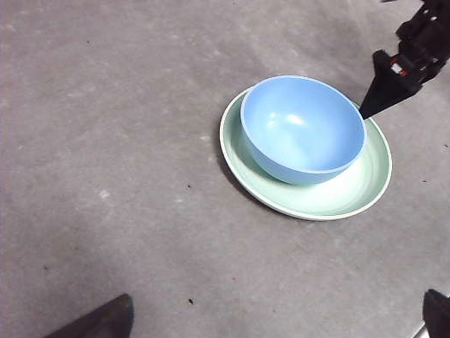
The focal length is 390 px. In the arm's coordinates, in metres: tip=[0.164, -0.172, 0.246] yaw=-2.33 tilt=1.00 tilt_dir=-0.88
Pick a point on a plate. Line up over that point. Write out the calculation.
Plate: at (360, 182)
Going straight down, the gripper lands: below the picture
Error right in the picture: about 0.138 m
Error up in the picture: about 0.250 m
Picture right, in the arm's axes = (cos(yaw), sin(yaw)) = (cos(-2.33), sin(-2.33)) = (-0.688, -0.725)
Picture up, in the arm's axes = (-sin(yaw), cos(yaw)) = (0.725, -0.688)
Move = error right * picture right + error up * picture up = 0.138 * (-0.688, -0.725) + 0.250 * (0.725, -0.688) = (0.086, -0.272) m
New position = tip + move = (0.164, -0.172) + (0.086, -0.272) = (0.250, -0.444) m
Length of the move = sqrt(0.086^2 + (-0.272)^2) = 0.285 m
Lined up before the move (within 0.02 m)? 0.285 >= 0.02, so no
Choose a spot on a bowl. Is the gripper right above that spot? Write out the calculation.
Bowl: at (301, 129)
Going straight down, the gripper lands: below the picture
Error right in the picture: about 0.065 m
Error up in the picture: about 0.307 m
Picture right, in the arm's axes = (cos(yaw), sin(yaw)) = (cos(-2.33), sin(-2.33)) = (-0.688, -0.725)
Picture up, in the arm's axes = (-sin(yaw), cos(yaw)) = (0.725, -0.688)
Move = error right * picture right + error up * picture up = 0.065 * (-0.688, -0.725) + 0.307 * (0.725, -0.688) = (0.178, -0.258) m
New position = tip + move = (0.164, -0.172) + (0.178, -0.258) = (0.342, -0.430) m
Length of the move = sqrt(0.178^2 + (-0.258)^2) = 0.313 m
Lined up (within 0.02 m)? 0.313 >= 0.02, so no
